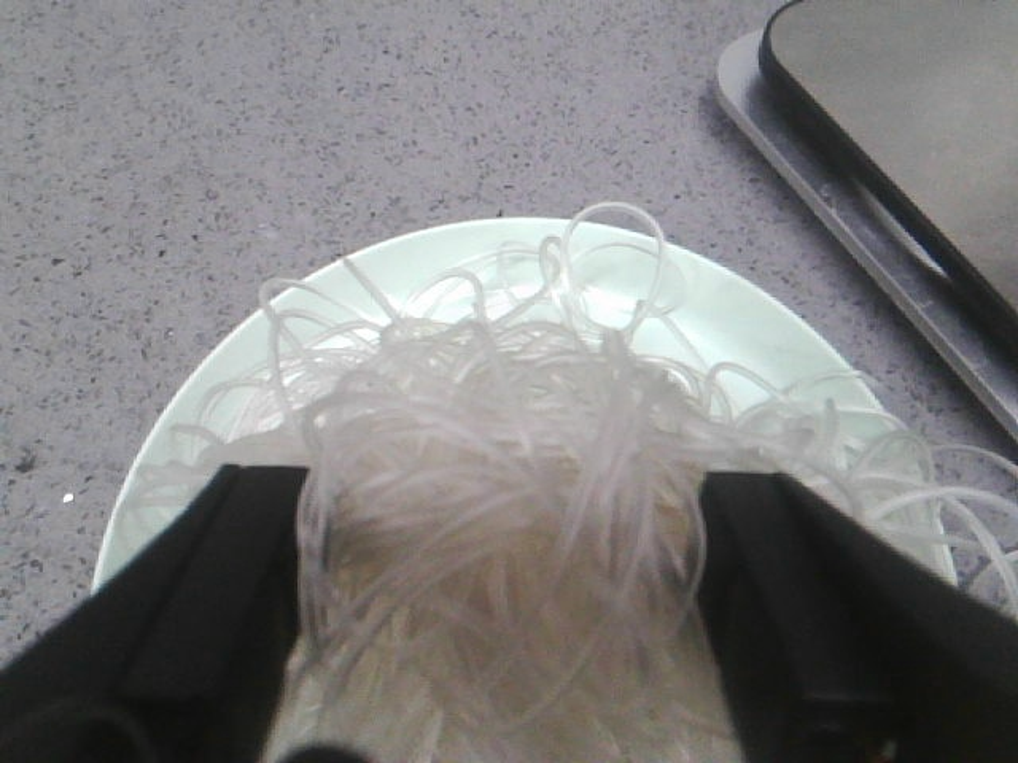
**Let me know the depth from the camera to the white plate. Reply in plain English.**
The camera sees the white plate at a depth of 199 millimetres.

